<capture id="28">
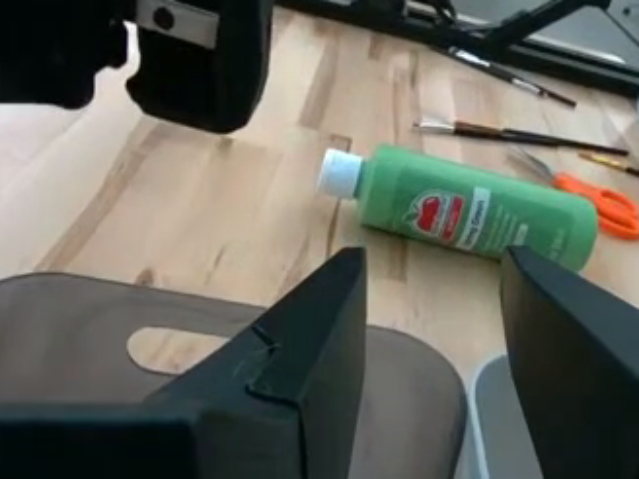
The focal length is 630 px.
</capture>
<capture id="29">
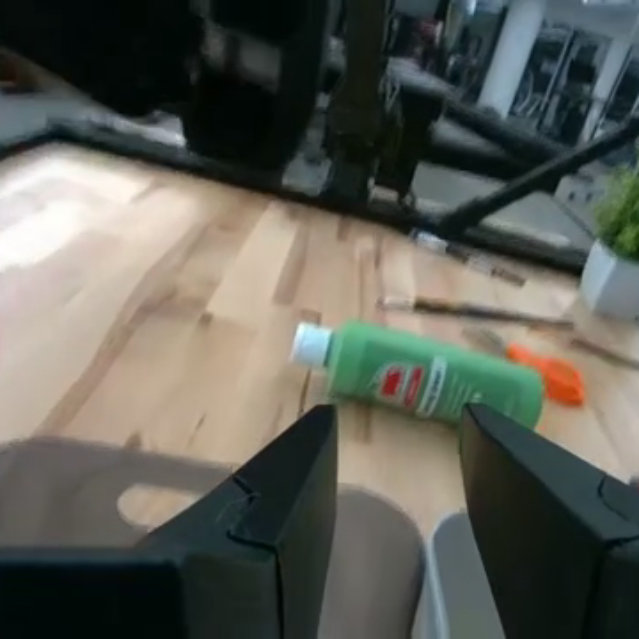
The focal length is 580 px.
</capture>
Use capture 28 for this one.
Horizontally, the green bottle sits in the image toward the right.
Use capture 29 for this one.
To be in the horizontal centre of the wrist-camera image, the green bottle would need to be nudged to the left.
